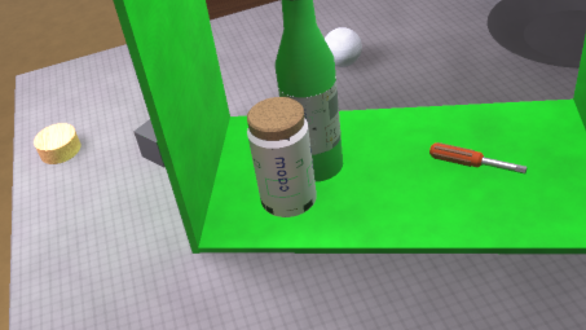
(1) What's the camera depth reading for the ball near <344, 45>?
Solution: around 87.7 cm
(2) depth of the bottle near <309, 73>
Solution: around 64.3 cm
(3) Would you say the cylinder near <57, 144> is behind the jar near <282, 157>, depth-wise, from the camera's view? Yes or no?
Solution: yes
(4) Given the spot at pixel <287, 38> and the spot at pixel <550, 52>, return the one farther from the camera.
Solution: the spot at pixel <550, 52>
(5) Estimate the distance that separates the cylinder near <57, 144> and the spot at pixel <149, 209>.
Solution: around 17.3 cm
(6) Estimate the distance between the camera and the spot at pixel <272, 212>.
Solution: around 69.2 cm
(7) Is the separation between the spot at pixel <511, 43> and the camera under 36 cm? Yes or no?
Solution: no
